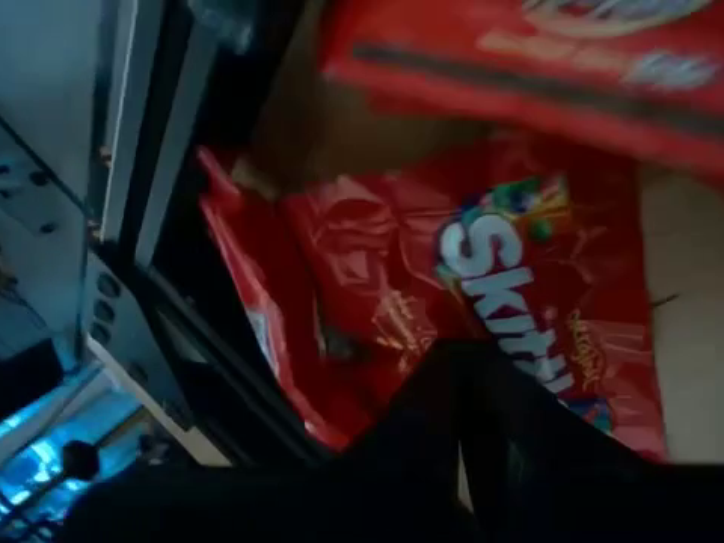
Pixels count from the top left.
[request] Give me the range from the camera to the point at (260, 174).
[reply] 4.9 inches
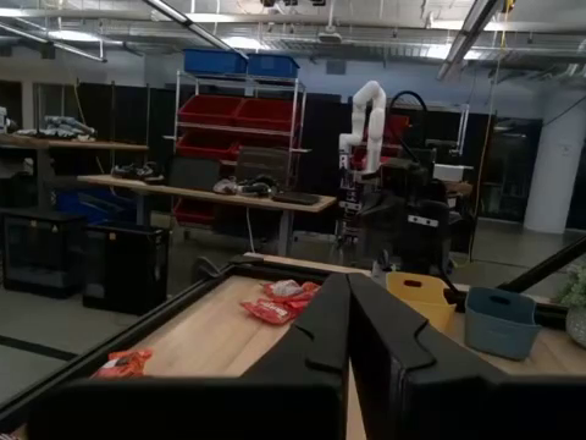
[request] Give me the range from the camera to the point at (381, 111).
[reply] 99.9 inches
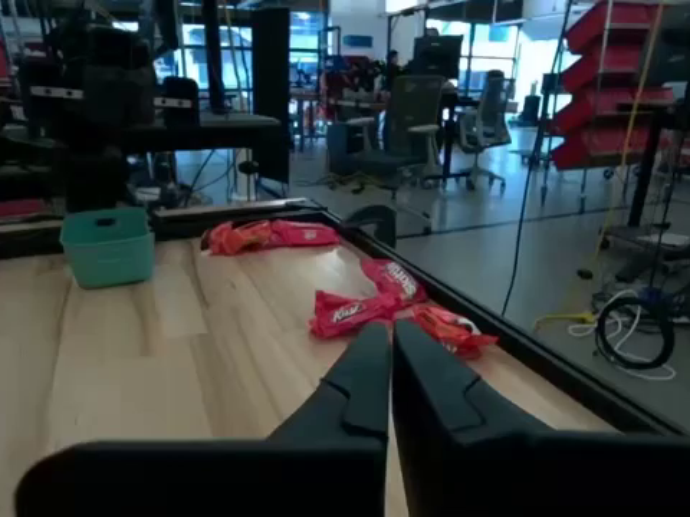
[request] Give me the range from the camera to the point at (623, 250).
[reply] 124.8 inches
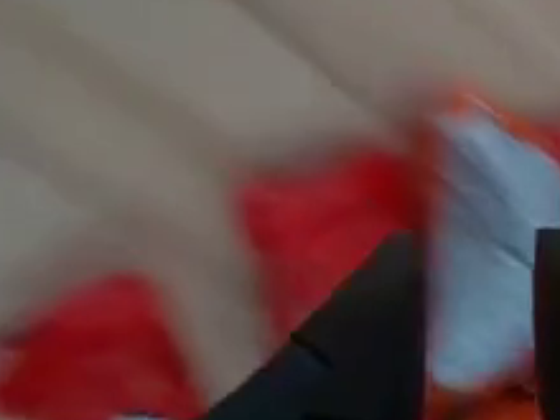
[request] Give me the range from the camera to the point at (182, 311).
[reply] 7.3 inches
